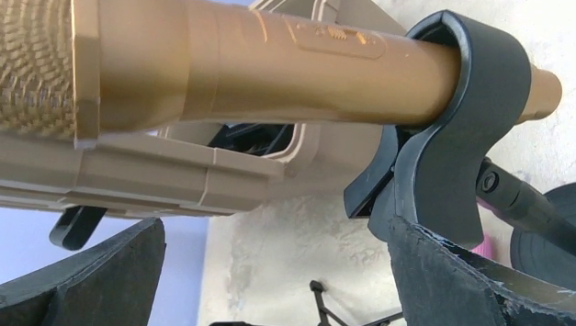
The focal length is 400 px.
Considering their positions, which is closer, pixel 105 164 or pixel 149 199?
pixel 105 164

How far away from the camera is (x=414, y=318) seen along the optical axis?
0.392ft

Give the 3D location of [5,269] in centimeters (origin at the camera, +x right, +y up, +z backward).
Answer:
(-48.7, -18.3, -66.1)

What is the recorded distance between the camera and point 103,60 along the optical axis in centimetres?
12.5

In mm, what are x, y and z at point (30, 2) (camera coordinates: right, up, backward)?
(-78, 49, -119)

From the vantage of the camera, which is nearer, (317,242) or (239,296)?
(317,242)

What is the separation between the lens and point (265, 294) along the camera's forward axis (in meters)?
0.617

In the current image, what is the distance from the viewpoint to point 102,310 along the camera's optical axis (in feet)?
0.309

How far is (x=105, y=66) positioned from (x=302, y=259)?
0.482 meters

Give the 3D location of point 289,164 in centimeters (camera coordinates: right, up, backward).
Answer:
(0.1, -0.2, -34.8)

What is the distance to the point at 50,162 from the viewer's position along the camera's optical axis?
239 mm

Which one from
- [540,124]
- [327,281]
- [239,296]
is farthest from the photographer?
[239,296]

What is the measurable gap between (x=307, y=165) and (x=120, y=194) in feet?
0.521

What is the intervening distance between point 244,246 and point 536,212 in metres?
0.526

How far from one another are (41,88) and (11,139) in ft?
0.444

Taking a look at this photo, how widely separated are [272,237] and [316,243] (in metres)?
0.113

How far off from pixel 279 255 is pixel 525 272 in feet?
1.184

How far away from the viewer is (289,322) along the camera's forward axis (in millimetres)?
552

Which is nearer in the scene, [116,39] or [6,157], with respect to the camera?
[116,39]

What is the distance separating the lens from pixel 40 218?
71.9 centimetres

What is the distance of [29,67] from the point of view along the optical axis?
0.119 metres

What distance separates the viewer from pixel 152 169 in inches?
10.92

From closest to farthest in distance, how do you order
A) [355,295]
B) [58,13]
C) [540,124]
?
[58,13]
[540,124]
[355,295]
